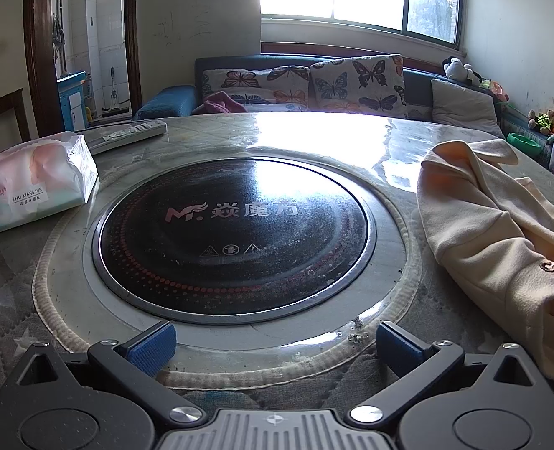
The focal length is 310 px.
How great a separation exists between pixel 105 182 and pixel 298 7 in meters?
2.669

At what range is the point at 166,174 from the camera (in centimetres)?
32.7

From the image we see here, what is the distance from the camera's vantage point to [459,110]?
6.062 feet

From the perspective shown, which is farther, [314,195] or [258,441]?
[314,195]

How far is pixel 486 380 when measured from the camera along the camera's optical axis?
62 millimetres

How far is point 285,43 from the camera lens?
6.575ft

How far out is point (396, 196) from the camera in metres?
0.297

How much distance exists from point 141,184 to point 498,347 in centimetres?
34.5

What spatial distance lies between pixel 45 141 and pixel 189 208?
0.167 m

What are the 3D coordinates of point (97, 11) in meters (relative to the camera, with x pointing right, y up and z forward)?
(-2.232, 2.770, 2.772)

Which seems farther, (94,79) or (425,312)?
(94,79)

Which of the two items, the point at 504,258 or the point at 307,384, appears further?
the point at 504,258

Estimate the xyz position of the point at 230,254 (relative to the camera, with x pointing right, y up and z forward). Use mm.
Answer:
(-32, -20, 218)

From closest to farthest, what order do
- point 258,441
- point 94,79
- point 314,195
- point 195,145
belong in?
point 258,441
point 314,195
point 195,145
point 94,79

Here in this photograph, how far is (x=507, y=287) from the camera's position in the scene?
0.503ft

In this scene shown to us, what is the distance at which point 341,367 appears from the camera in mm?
146

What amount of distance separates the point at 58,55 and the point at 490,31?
4.443 meters

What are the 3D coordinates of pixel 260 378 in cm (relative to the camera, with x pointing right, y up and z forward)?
(-0.8, -7.4, 13.9)

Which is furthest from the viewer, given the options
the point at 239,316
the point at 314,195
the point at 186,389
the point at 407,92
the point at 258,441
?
the point at 407,92

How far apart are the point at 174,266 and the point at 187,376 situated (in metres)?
0.086

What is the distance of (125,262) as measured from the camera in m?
0.207

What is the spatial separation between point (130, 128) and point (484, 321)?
495 mm

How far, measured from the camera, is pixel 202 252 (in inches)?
8.61
